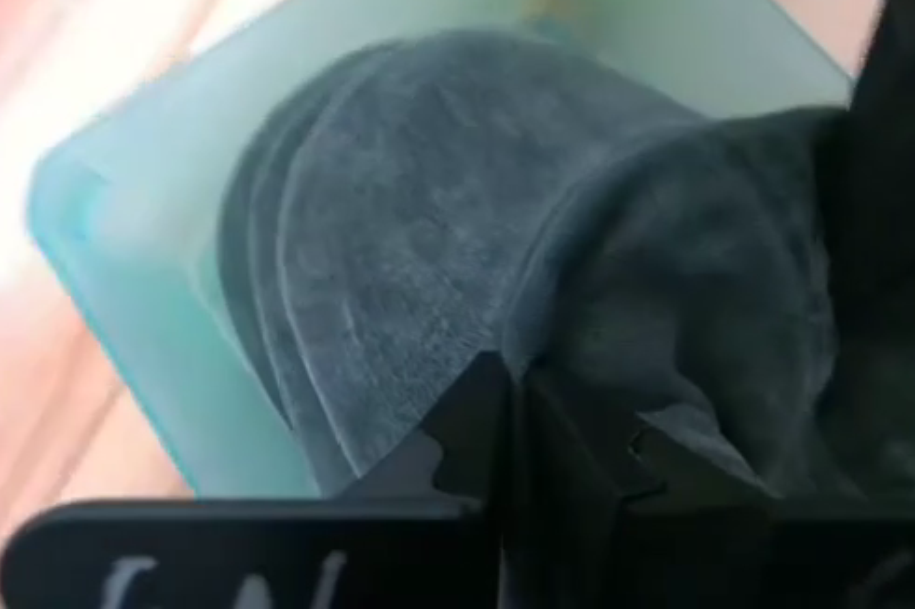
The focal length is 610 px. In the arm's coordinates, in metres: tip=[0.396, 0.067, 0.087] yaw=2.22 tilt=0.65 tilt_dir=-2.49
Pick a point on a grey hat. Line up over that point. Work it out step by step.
Grey hat: at (405, 218)
Going straight down, the gripper lands at: (494, 423)
Offset right in the image ≈ -0.024 m
Offset up in the image ≈ 0.042 m
Image right, in the arm's axes = (cos(yaw), sin(yaw)) = (cos(2.22), sin(2.22)) = (-0.605, 0.797)
Image up, in the arm's axes = (-sin(yaw), cos(yaw)) = (-0.797, -0.605)
Move = offset right · image right + offset up · image up = -0.024 · (-0.605, 0.797) + 0.042 · (-0.797, -0.605) = (-0.019, -0.045) m
Target = tip + move = (0.396, 0.067) + (-0.019, -0.045) = (0.377, 0.022) m
Distance to move = √((-0.019)² + (-0.045)²) = 0.049 m
Lined up before moving (within 0.02 m)? 0.049 ≥ 0.02, so no
